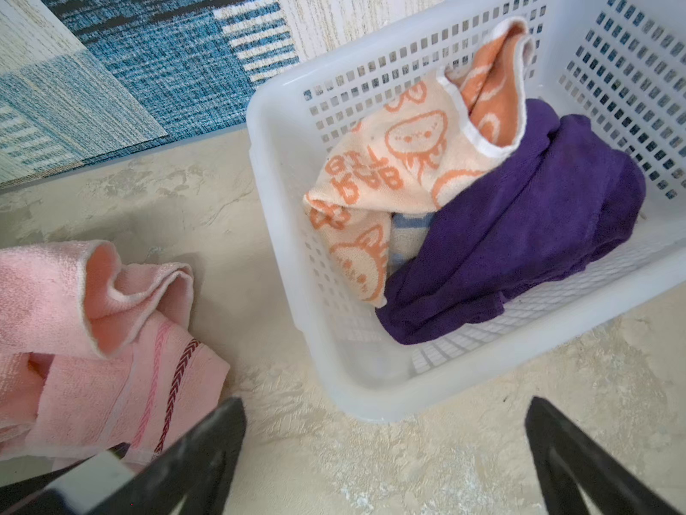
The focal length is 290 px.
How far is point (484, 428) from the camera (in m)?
0.23
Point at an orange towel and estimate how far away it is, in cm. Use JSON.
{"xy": [406, 156], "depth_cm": 20.5}
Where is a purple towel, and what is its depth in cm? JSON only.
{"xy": [549, 211], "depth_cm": 20.3}
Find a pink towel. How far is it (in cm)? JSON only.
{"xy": [69, 304], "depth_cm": 23.2}
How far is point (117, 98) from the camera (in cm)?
35.6
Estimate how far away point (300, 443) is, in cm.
24.1
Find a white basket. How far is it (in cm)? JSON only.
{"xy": [684, 95], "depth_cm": 23.4}
